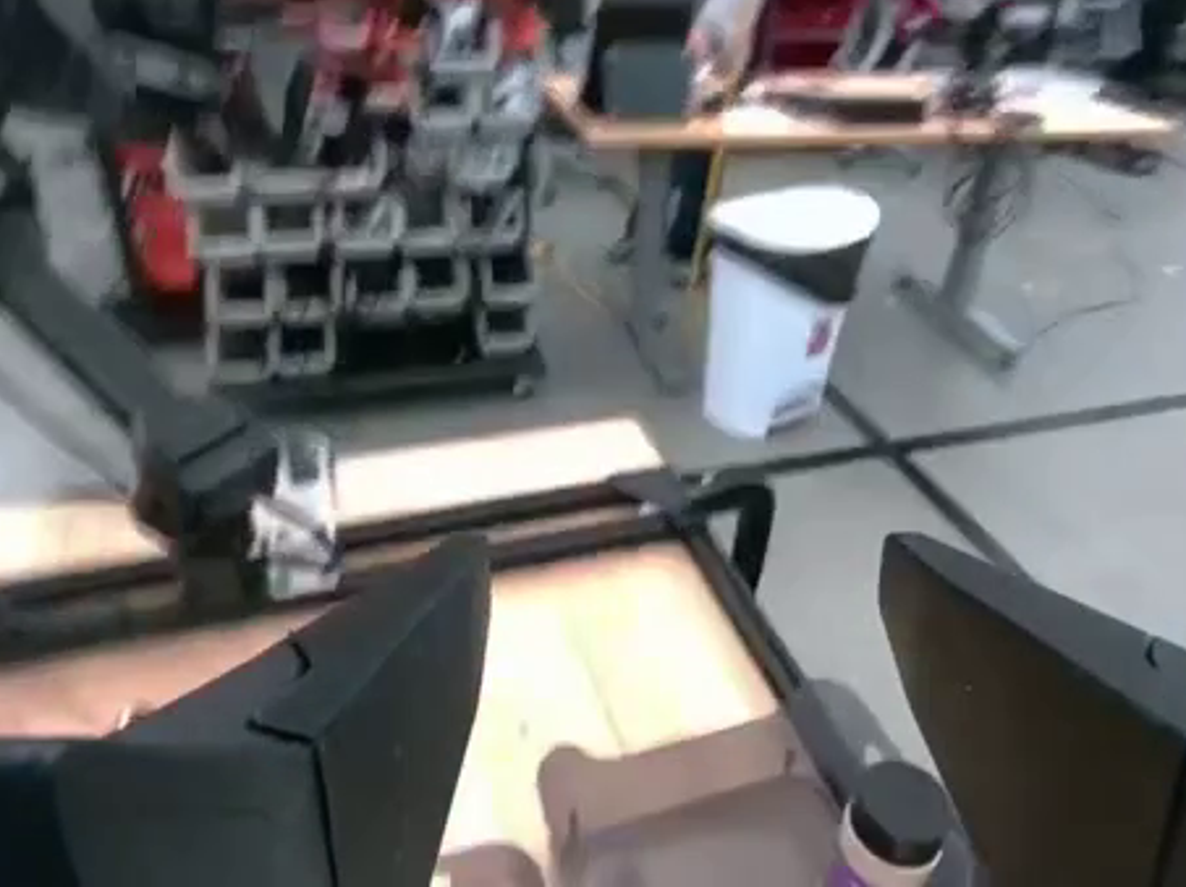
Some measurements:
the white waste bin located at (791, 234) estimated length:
65.7 centimetres
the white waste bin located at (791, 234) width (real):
35.6 centimetres
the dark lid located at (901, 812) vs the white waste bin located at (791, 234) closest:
The dark lid
